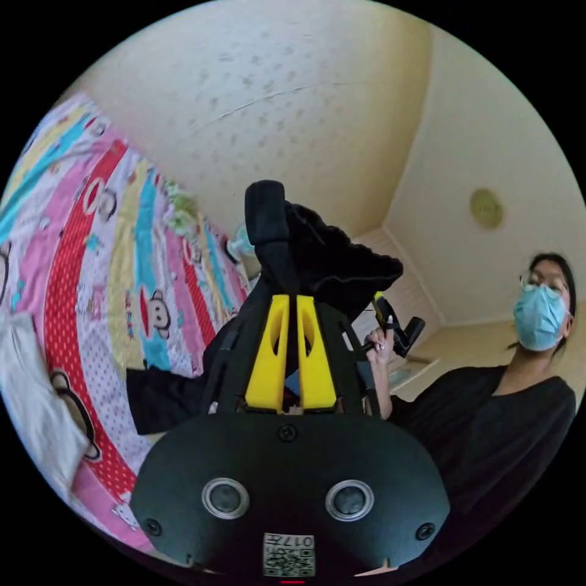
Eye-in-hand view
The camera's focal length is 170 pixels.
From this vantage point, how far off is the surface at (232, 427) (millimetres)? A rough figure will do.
Approximately 46 mm
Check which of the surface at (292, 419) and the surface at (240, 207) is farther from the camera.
The surface at (240, 207)
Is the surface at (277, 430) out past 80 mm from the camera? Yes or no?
No
